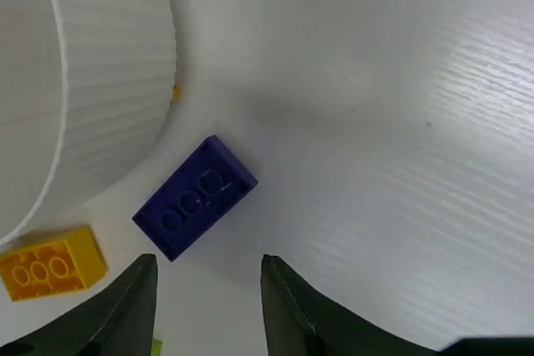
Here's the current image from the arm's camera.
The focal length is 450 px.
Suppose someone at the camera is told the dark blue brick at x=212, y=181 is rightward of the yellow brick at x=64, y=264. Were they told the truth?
yes

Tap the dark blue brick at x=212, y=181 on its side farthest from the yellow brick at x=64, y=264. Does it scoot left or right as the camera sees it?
left

